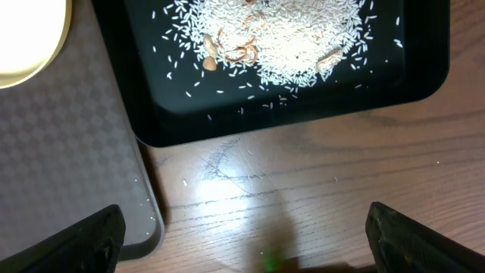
> Along the approach axis only, how far from the fingertips to the black tray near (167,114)? Reply in plain English.
I'd say 6.7 inches.
> Does the direction the gripper faces take it within 1.4 inches of the black tray?
No
